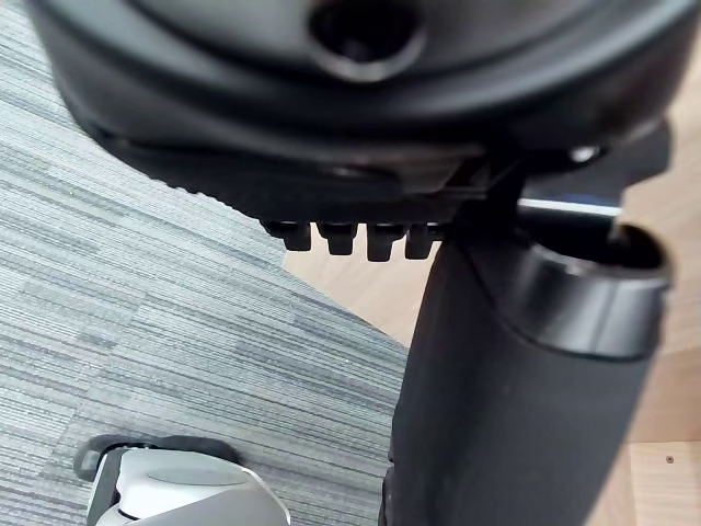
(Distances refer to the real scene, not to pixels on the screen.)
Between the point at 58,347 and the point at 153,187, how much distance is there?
294 mm

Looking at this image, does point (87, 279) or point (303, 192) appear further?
point (87, 279)

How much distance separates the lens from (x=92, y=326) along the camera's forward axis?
472 mm

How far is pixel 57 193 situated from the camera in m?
0.519

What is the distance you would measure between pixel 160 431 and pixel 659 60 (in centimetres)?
57.8

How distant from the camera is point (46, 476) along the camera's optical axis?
39.5 cm

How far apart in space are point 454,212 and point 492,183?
1.1 cm

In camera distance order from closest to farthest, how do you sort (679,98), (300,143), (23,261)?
(300,143) → (679,98) → (23,261)

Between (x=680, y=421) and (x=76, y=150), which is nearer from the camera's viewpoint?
(x=680, y=421)

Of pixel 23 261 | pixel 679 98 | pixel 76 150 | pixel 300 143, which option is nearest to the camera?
pixel 300 143

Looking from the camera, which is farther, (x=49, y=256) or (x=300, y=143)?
(x=49, y=256)

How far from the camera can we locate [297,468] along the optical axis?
1.650ft

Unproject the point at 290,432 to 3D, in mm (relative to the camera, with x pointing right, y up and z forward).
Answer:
(-116, -240, 518)

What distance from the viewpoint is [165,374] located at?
48.5 cm

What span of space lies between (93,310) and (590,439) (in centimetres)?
61.1

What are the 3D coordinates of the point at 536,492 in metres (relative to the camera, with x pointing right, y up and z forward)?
(0.025, -0.031, 0.047)

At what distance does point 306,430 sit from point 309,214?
0.527 meters

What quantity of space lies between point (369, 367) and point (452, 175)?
0.580 meters

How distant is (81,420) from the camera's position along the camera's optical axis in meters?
0.429

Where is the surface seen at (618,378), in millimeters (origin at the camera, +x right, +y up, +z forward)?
(32, -12, 41)

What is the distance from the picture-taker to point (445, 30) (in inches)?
1.55

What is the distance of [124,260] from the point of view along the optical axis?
1.707 ft

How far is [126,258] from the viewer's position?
1.716ft
